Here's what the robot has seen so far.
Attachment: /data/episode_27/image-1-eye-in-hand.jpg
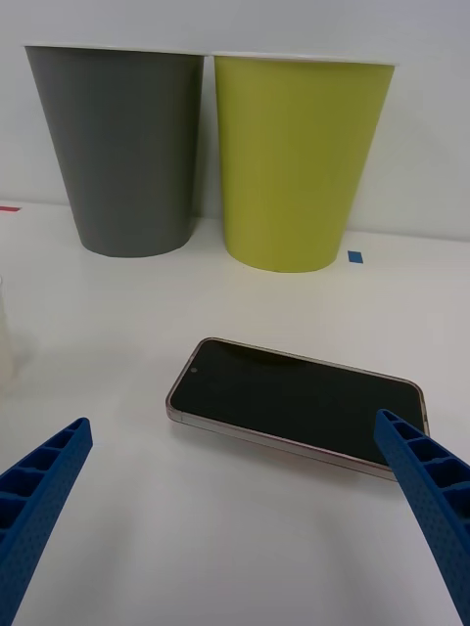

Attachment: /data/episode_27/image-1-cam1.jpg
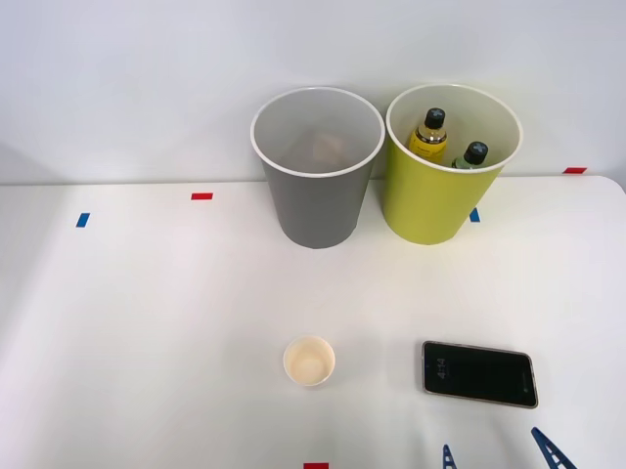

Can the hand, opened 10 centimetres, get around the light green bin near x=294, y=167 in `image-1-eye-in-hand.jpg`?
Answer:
No
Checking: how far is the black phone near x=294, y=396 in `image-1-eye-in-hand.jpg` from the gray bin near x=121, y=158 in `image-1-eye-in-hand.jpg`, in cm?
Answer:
Approx. 33.1 centimetres
